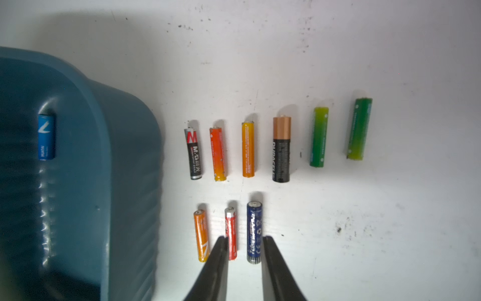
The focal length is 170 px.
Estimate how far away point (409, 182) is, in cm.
13.0
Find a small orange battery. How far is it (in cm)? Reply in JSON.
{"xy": [216, 131], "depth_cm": 13.9}
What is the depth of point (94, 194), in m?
0.172
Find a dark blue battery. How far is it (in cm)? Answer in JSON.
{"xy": [254, 206], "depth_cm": 14.1}
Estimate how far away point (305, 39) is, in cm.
13.0
